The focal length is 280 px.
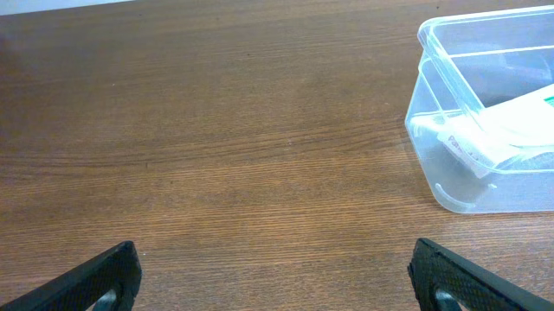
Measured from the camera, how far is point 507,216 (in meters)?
0.219

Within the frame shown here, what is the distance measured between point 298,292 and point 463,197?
0.453ft

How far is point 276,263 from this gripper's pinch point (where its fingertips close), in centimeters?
12.7

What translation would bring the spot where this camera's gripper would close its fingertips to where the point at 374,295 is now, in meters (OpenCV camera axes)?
(0.067, 0.063, 0.098)

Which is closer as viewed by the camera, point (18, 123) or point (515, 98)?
point (515, 98)

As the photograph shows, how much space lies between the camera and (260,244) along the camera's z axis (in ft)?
0.732

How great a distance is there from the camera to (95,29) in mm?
479

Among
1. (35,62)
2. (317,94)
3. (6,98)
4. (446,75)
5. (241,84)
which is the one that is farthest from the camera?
(35,62)

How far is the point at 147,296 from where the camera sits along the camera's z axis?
0.674 ft

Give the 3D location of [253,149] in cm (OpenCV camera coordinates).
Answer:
(-2.6, -0.7, 28.4)

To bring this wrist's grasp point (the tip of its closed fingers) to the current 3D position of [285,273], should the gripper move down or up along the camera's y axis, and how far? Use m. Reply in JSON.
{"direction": "down", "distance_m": 0.053}

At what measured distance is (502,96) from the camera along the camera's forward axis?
0.864 ft

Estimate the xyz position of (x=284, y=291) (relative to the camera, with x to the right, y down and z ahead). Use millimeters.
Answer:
(4, 97, 200)

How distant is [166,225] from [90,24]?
458 mm

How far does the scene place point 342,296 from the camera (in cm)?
19.5

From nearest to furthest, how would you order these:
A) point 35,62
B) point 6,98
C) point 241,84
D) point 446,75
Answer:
point 446,75, point 241,84, point 6,98, point 35,62

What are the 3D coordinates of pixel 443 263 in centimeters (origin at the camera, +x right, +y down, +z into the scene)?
(4.6, 3.0, 7.7)

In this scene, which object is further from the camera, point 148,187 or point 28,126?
point 28,126

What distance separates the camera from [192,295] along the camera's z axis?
20.3 centimetres

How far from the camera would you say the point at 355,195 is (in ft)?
0.793

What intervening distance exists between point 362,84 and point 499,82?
0.427 feet

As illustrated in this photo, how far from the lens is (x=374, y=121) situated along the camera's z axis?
29.2cm

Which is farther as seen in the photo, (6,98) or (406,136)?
(6,98)

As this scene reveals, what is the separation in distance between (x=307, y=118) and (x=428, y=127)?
4.63 inches

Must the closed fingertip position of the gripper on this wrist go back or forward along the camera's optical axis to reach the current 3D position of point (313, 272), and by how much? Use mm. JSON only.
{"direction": "forward", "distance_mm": 111}

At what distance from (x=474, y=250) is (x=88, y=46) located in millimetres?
567

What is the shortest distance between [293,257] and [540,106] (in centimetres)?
24.8
